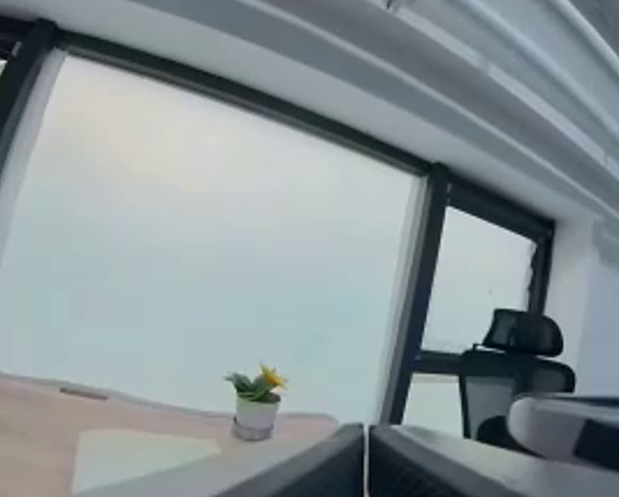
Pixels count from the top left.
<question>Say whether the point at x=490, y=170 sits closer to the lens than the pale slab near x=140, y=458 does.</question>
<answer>No</answer>
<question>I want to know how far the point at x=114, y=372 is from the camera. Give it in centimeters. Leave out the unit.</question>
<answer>114.6</answer>
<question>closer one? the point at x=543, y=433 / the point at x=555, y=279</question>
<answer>point at x=543, y=433</answer>
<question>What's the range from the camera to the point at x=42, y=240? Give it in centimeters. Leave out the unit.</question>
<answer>109.1</answer>
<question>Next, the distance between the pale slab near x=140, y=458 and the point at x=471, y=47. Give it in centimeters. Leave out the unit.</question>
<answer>138.0</answer>
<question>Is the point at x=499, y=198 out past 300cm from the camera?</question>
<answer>No</answer>
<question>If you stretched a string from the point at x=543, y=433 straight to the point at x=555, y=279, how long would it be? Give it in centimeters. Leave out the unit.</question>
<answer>204.4</answer>
